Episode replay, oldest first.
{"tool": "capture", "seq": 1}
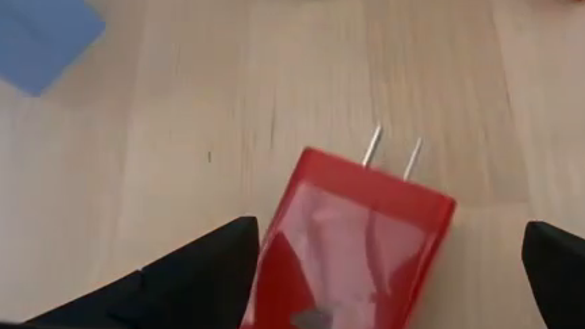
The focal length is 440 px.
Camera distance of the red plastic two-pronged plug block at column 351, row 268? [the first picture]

The camera sees the red plastic two-pronged plug block at column 351, row 268 at a depth of 110 millimeters.

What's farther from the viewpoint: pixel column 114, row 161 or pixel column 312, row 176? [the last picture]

Of the pair pixel column 114, row 161 and pixel column 312, row 176, the one farther out is pixel column 114, row 161.

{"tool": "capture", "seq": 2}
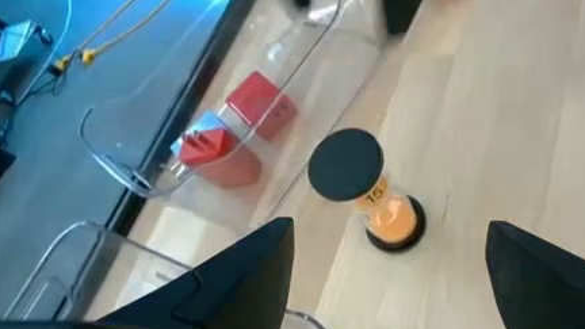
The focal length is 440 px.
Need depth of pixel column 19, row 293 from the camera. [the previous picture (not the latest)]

From where the picture was taken, pixel column 19, row 293 is about 168 millimeters away.

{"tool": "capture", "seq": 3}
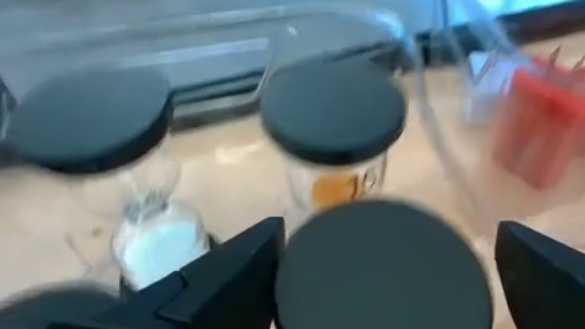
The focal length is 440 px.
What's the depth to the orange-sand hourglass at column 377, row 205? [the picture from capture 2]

The orange-sand hourglass at column 377, row 205 lies at roughly 263 millimeters from the camera.

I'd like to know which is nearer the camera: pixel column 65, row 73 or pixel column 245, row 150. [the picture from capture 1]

Between pixel column 65, row 73 and pixel column 245, row 150, the one closer to the camera is pixel column 245, row 150.

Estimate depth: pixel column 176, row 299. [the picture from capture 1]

Measured from the camera, pixel column 176, row 299 is 71 millimeters away.

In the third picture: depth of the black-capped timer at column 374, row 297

The black-capped timer at column 374, row 297 appears at a camera distance of 87 millimeters.

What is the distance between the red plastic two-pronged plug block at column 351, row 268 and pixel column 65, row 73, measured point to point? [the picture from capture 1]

The estimated distance from pixel column 65, row 73 to the red plastic two-pronged plug block at column 351, row 268 is 155 millimeters.

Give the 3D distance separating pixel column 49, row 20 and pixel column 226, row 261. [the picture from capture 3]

The straight-line distance between pixel column 49, row 20 and pixel column 226, row 261 is 2469 millimeters.

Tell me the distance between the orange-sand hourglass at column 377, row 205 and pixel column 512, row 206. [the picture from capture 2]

Taking depth into account, the orange-sand hourglass at column 377, row 205 and pixel column 512, row 206 are 104 millimeters apart.

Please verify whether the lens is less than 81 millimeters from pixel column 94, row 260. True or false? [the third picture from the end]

false

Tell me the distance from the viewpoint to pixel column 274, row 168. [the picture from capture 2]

The depth at pixel column 274, row 168 is 418 millimeters.

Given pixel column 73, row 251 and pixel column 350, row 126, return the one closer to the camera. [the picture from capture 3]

From the camera's viewpoint, the closer of pixel column 73, row 251 and pixel column 350, row 126 is pixel column 350, row 126.

